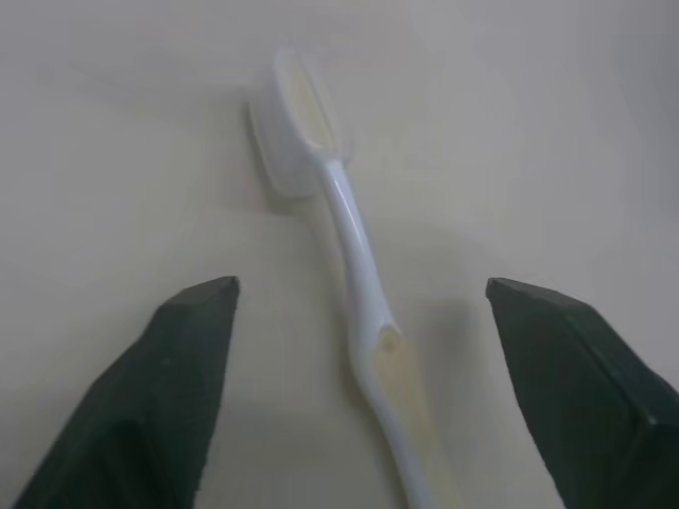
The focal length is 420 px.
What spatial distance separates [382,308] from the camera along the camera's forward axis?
0.093 m

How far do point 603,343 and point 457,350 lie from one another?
41mm

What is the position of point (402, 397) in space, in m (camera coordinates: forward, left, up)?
(0.089, -0.014, -0.030)

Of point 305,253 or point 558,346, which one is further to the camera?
point 305,253

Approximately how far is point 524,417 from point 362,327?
3.6 cm

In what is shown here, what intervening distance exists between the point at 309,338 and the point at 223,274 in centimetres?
2.6

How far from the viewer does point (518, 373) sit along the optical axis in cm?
8.5

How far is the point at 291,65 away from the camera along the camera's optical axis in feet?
0.338

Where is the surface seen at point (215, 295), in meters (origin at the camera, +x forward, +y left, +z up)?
(0.083, 0.024, -0.008)

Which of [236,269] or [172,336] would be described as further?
[236,269]

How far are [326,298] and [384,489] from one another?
4.5 cm

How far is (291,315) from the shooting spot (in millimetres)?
100

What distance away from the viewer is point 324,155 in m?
0.094

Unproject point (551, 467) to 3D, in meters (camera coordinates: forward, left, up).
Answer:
(0.072, -0.037, -0.037)

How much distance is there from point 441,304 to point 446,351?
12 mm

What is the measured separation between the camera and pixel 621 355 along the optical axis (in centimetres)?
6.3

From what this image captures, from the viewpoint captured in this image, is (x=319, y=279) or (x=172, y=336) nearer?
(x=172, y=336)

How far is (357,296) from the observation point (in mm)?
89

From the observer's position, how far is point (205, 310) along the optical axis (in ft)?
0.250

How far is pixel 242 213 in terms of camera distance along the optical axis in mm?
107
